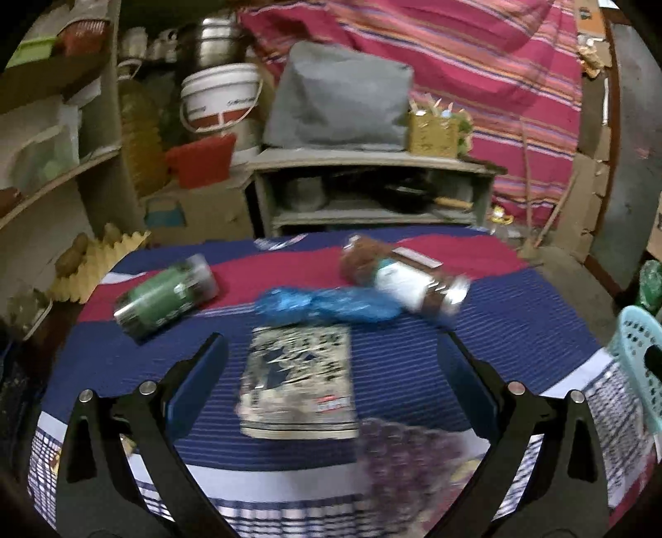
<question>With respect to the purple wrapper near column 406, row 459, where is the white label near column 406, row 282 in depth from the camera: farther or closer?</question>
<answer>farther</answer>
<question>Given the green can near column 166, row 296, is the purple wrapper near column 406, row 459 down or up from it in the picture?</question>
<answer>down</answer>
<question>Left or right: which way does the flat black-and-white printed packet near column 298, row 381 travel to reach the white label near column 406, row 282 in this shot?</question>
<answer>right</answer>
<question>quick depth q: does the purple wrapper near column 406, row 459 need to go farther from the cam or closer to the cam to get to the flat black-and-white printed packet near column 298, row 381?</question>
<answer>farther</answer>
<question>With respect to the purple wrapper near column 406, row 459, where is the crumpled blue plastic bag near column 327, row 306 in depth from the camera: closer or farther?</question>
<answer>farther</answer>
<question>Tell me whether the green can near column 166, row 296 has to head closer to the camera or farther from the camera to reach the purple wrapper near column 406, row 459.</question>
<answer>closer</answer>
<question>To end up at the green can near column 166, row 296, should the flat black-and-white printed packet near column 298, row 381 be nudged left or right?</question>
<answer>left</answer>
<question>If the crumpled blue plastic bag near column 327, row 306 were picked up and set down at the green can near column 166, row 296, which way would it have moved across the image: left or right?</question>
<answer>left</answer>
